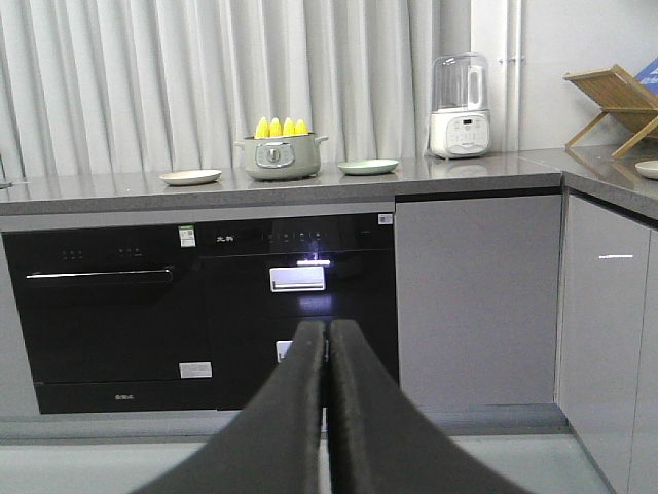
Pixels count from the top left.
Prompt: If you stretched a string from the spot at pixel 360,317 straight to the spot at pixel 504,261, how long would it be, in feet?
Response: 1.5

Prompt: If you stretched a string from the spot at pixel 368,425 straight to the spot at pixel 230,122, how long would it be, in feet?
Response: 6.8

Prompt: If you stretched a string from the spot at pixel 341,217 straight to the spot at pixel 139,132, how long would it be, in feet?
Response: 3.6

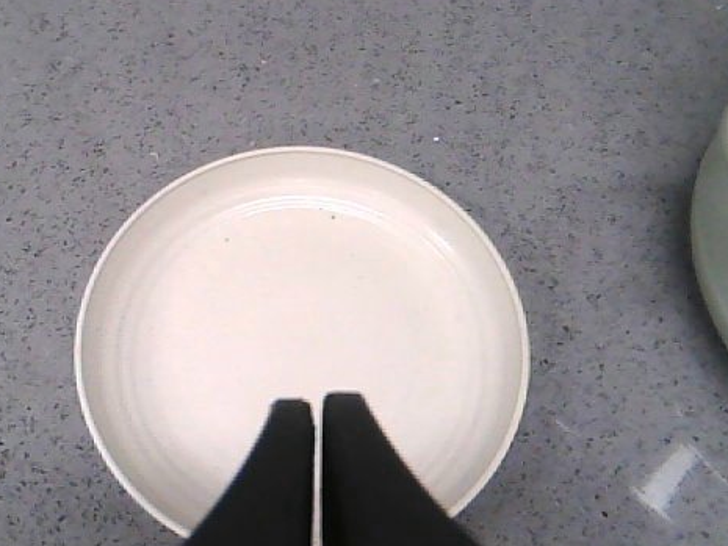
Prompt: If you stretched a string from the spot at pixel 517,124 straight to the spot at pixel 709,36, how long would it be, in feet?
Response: 0.5

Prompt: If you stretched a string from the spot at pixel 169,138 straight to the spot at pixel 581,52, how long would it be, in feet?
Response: 0.8

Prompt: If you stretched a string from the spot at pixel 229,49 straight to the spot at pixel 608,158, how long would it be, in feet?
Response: 0.7

